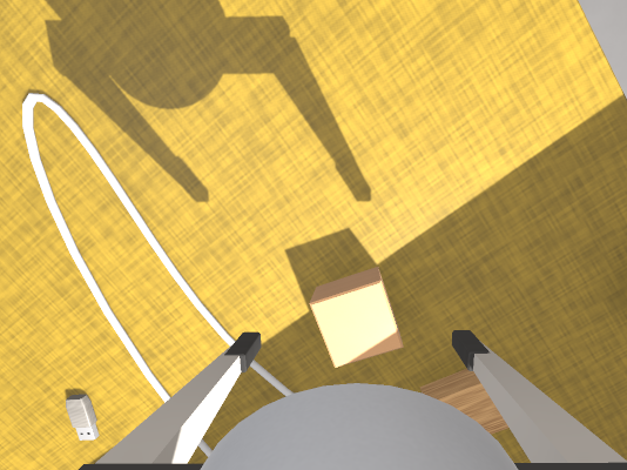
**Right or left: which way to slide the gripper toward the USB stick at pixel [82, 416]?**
That's left.

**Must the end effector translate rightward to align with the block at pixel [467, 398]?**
yes

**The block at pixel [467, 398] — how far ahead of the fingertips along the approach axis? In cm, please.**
Around 5.8 cm to go.

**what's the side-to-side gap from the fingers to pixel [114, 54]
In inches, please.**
Around 5.4 in left.

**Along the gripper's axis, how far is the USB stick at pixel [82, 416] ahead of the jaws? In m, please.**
Approx. 0.076 m.

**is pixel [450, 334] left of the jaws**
no

